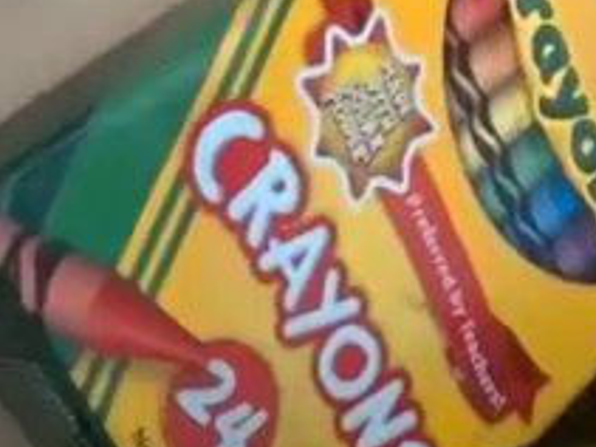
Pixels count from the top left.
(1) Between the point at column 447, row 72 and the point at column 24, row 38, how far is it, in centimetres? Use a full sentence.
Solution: The 3D distance between the point at column 24, row 38 and the point at column 447, row 72 comes to 5.4 cm.
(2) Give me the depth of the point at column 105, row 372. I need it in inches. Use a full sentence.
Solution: The point at column 105, row 372 lies at roughly 3.6 in from the camera.
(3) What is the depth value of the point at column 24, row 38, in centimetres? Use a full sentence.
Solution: The point at column 24, row 38 has a depth from the camera of 11.8 cm.
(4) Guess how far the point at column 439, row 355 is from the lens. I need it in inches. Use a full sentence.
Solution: The point at column 439, row 355 sits 4.8 in from the camera.
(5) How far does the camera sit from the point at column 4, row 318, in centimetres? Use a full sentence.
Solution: The z-distance from the camera to the point at column 4, row 318 is 8.9 cm.
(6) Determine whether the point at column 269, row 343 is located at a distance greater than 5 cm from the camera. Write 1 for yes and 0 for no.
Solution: 1
